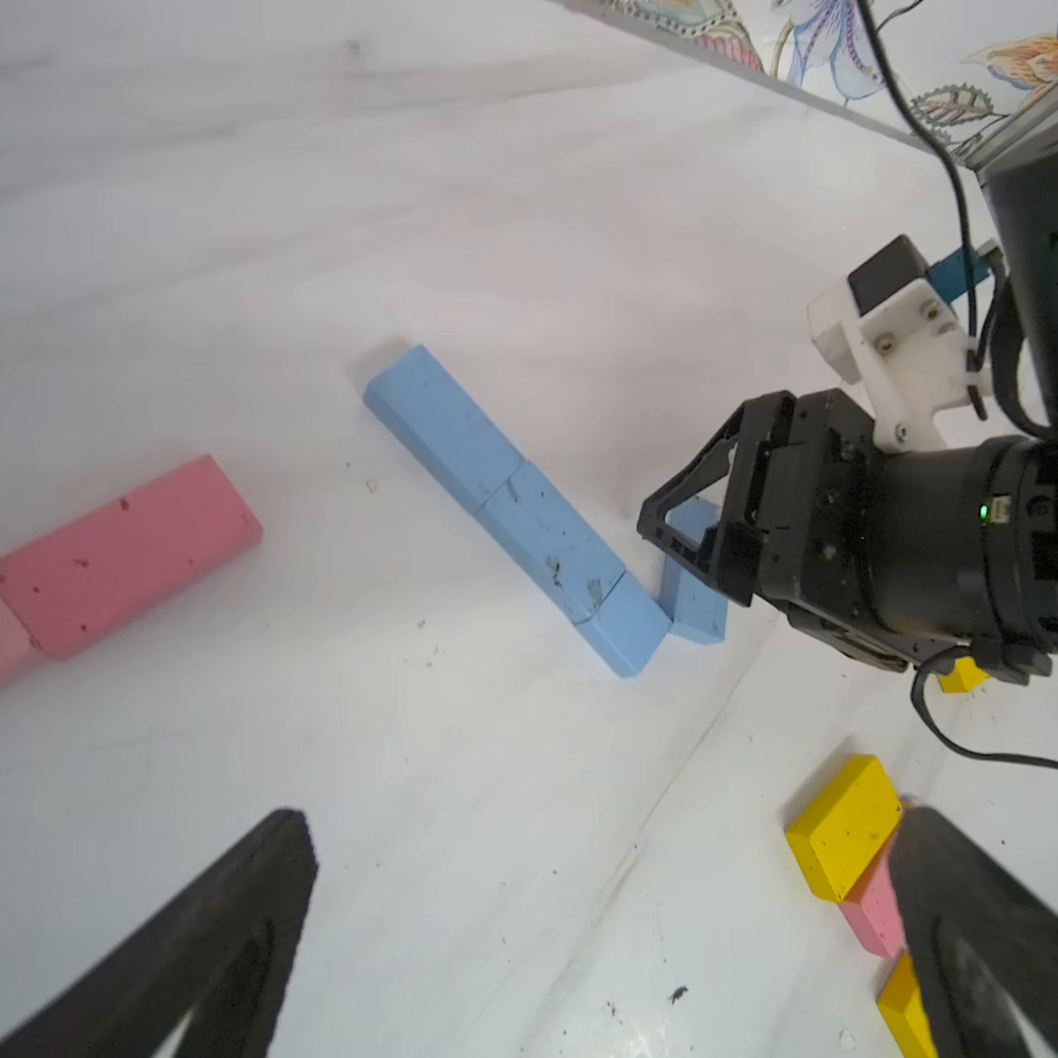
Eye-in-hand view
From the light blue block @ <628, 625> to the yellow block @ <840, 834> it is 13.5cm.
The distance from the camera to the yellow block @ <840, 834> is 27.3cm.
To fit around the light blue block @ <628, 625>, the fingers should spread 3.1cm.
